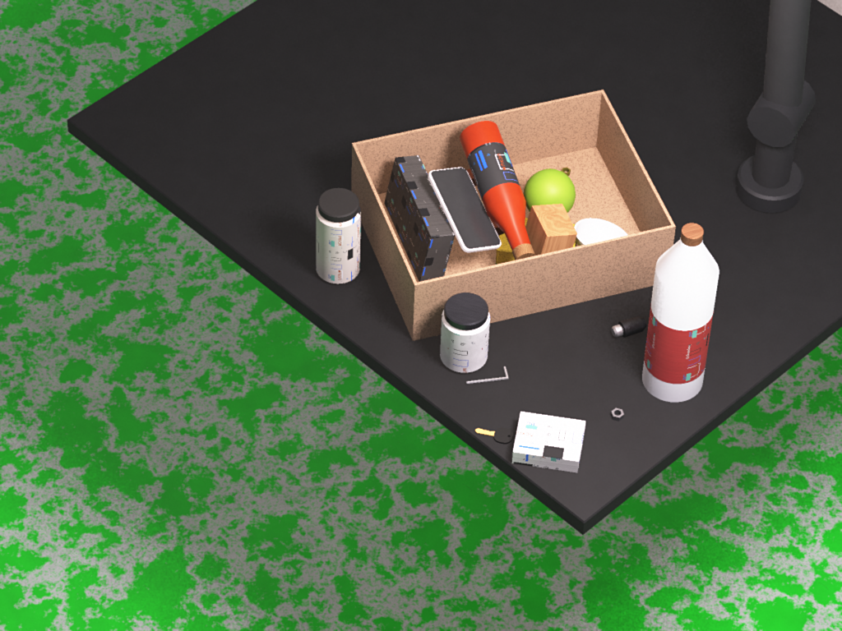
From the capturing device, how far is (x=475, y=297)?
432.5cm

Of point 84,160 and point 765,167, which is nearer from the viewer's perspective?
point 765,167

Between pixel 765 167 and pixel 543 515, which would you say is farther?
pixel 543 515

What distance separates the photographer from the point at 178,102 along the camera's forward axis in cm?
472.8

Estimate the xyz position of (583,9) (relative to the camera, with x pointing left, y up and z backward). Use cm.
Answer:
(-26.3, 49.5, -489.6)

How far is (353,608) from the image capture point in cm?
517.1

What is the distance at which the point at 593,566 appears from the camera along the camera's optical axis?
524.4 cm

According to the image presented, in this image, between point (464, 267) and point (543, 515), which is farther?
point (543, 515)

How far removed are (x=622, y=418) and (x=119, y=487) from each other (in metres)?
1.31

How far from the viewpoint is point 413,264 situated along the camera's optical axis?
176.78 inches

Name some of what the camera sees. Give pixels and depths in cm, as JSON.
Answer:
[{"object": "bottle", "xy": [497, 183], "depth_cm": 444.1}, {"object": "block", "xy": [550, 228], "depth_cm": 442.3}]

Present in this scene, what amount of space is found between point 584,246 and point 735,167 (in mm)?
400

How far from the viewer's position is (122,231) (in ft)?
18.85

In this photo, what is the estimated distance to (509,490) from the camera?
535.2cm

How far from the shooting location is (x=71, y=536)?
5.26m

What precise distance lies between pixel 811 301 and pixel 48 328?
65.94 inches

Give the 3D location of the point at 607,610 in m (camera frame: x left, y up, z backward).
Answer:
(-0.319, -0.505, -5.183)

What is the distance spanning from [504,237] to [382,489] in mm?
970
